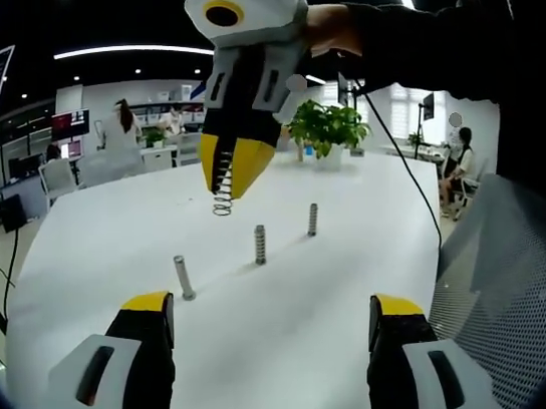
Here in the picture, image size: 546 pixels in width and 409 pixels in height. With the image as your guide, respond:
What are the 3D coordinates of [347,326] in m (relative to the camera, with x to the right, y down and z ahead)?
(0.076, 0.126, 0.184)

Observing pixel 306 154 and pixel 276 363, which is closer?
pixel 276 363

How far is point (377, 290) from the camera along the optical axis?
9.03 inches

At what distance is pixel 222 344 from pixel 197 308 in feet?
0.193

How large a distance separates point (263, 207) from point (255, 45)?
1.318 ft

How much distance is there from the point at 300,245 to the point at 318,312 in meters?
0.146

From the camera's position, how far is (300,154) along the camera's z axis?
111.4cm

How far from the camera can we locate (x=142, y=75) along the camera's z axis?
12.876 feet

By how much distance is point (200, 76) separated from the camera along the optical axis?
4877mm

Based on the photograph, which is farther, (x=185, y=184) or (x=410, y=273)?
(x=185, y=184)

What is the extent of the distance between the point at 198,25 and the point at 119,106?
251.4 cm

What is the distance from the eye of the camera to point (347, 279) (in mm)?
257

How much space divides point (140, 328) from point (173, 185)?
2.405ft

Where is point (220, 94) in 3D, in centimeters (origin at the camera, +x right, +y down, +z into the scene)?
(-4.3, -8.9, 15.3)

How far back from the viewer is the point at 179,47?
104.80 inches

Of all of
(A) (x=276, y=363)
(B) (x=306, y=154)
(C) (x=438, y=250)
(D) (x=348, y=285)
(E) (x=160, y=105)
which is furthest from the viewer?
(E) (x=160, y=105)

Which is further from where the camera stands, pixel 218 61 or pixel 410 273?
pixel 410 273

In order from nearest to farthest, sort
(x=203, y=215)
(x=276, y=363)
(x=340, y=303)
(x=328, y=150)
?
(x=276, y=363)
(x=340, y=303)
(x=203, y=215)
(x=328, y=150)

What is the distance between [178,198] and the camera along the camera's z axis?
571 mm

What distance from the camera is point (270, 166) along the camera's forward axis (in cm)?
102.3

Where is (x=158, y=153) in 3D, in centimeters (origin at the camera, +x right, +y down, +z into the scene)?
(-156.9, -68.0, 254.1)

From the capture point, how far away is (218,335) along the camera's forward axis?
177 mm

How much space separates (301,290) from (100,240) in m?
0.400
